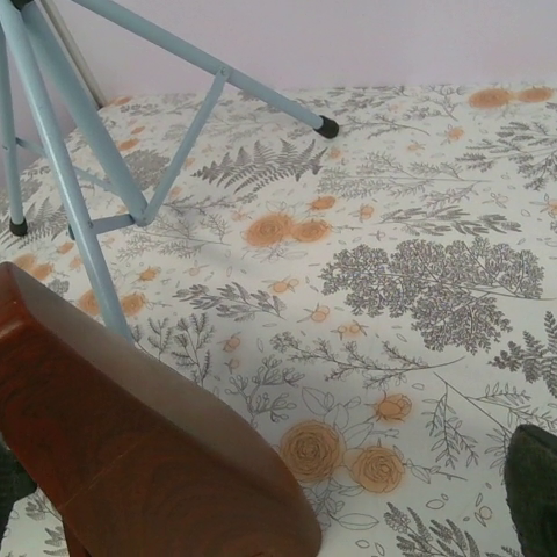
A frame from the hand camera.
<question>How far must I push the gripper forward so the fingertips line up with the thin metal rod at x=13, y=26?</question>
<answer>about 0.268m</answer>
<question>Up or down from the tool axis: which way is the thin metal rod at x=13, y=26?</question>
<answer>up</answer>
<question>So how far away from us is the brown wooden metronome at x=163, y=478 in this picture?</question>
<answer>about 0.177m</answer>
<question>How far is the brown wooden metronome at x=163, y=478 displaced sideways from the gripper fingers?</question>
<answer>left 0.036m</answer>
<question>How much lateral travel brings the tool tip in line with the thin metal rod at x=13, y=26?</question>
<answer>left 0.157m</answer>
